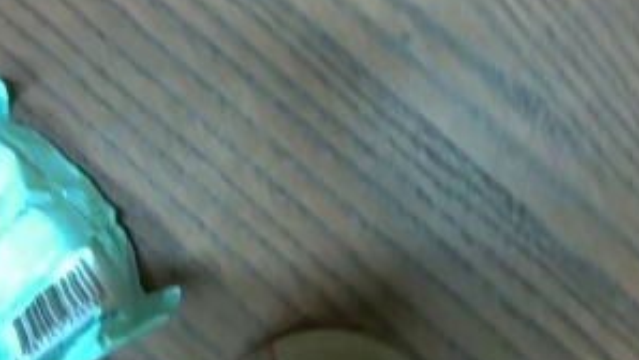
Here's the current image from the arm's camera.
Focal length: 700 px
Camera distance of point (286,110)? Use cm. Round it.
Along the camera's viewing axis, point (286,110) is 19 cm out.
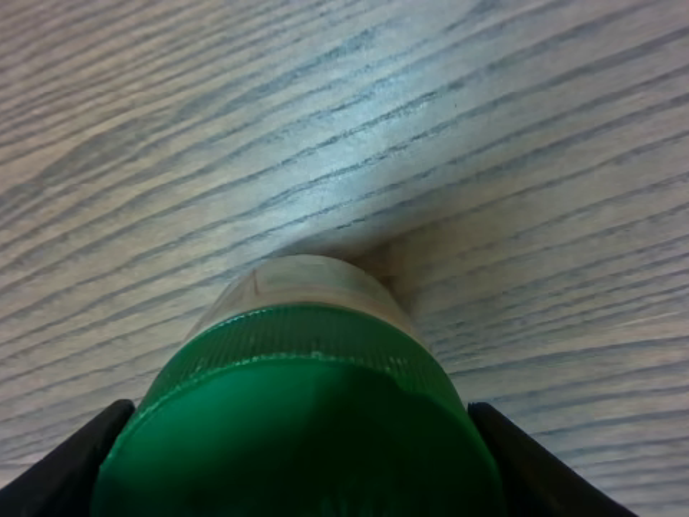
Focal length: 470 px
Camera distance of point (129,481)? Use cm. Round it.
Along the camera's viewing axis, point (129,481) is 7 cm out.
